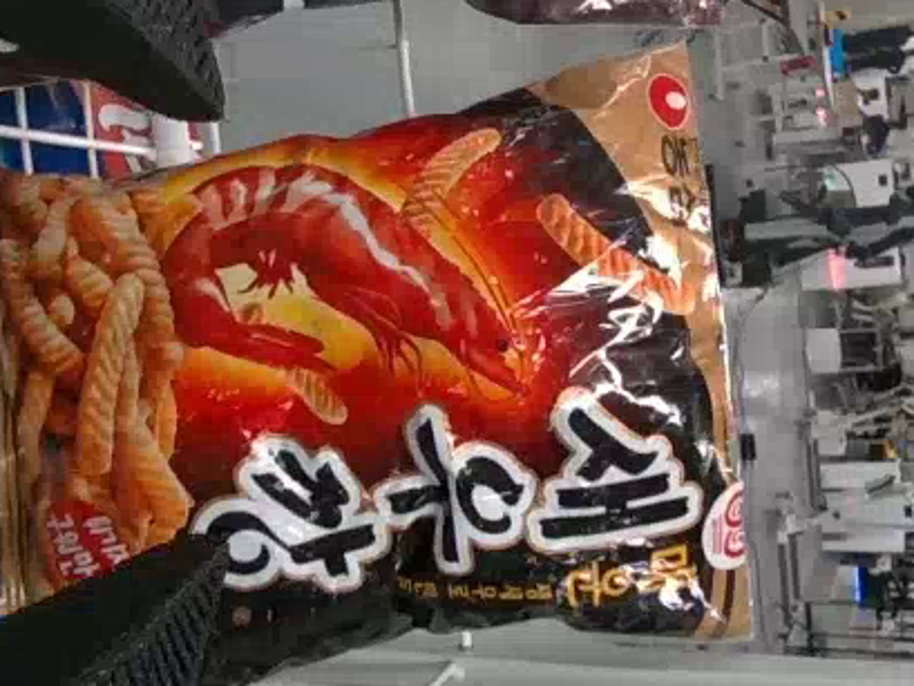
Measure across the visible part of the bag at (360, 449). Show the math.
Real size ~ 13.8 cm
Endpoints: (327, 138), (381, 636)
Size in pixels = sqrt((381 - 327)**2 + (636 - 138)**2) = 501 px
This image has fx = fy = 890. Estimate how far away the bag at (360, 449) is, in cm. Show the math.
Distance = focal length * real size / size in pixels = 890 * 13.8 / 501 = 24.5 cm
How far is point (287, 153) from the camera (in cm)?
23.3
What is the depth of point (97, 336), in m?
0.226
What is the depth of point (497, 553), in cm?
23.3
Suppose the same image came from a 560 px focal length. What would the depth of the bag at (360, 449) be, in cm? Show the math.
Distance = focal length * real size / size in pixels = 560 * 13.8 / 501 = 15.4 cm
